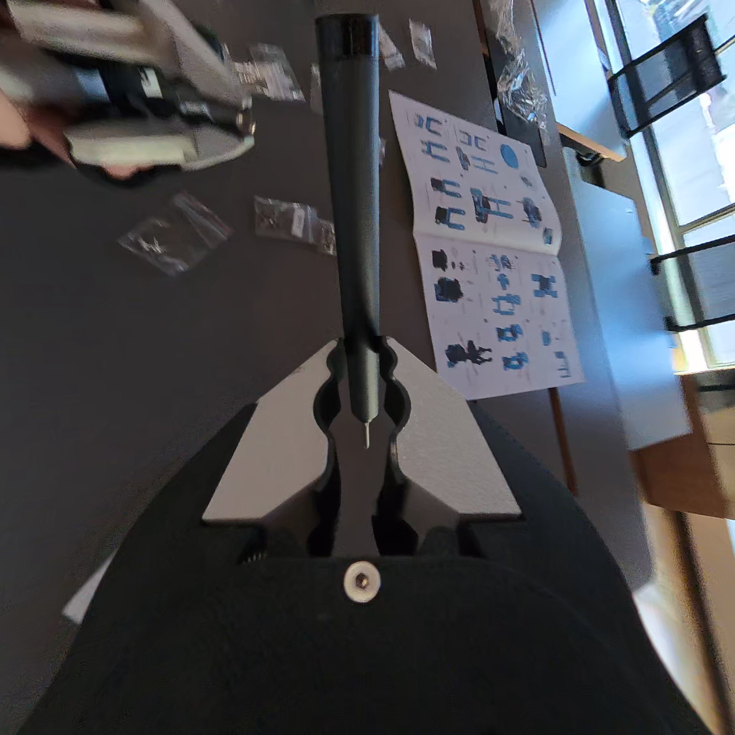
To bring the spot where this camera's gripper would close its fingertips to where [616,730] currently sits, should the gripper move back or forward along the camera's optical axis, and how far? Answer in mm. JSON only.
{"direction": "back", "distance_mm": 116}

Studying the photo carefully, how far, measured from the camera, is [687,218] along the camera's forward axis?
260.6 cm

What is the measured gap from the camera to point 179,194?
26.7 centimetres

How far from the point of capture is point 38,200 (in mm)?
223

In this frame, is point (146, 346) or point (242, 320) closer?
point (146, 346)

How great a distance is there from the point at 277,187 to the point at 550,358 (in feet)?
1.384

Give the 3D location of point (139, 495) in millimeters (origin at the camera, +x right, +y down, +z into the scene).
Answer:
(-160, 90, 217)

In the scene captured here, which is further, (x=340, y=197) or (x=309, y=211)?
(x=309, y=211)

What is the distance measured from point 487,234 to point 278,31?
34.0cm

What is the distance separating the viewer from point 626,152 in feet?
8.965

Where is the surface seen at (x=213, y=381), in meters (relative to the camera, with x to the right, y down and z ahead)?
(-0.125, 0.011, 0.251)

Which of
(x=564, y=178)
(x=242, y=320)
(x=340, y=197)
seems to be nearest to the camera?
(x=340, y=197)

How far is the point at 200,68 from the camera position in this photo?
0.129 m

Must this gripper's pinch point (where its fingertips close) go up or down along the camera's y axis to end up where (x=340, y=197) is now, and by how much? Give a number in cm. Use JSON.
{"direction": "up", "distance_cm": 4.4}

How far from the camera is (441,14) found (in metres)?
0.491

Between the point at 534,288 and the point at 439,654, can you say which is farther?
the point at 534,288

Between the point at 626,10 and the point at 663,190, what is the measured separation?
184.2 centimetres

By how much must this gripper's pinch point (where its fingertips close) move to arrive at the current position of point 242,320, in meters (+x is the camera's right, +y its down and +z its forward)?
(-0.108, -0.028, 0.117)

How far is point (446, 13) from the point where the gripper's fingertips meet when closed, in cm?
66.5

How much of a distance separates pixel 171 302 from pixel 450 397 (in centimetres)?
24.7

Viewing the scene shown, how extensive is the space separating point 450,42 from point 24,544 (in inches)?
30.32

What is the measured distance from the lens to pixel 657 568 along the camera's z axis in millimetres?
2274

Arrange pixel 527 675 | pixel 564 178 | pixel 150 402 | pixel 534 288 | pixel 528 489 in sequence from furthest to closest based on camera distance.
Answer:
pixel 564 178
pixel 534 288
pixel 150 402
pixel 528 489
pixel 527 675

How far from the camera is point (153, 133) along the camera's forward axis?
144 mm

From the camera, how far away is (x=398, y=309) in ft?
1.141

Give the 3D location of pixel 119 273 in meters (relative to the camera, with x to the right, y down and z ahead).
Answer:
(-0.190, -0.072, 0.237)

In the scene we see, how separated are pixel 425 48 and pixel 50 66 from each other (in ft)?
1.695
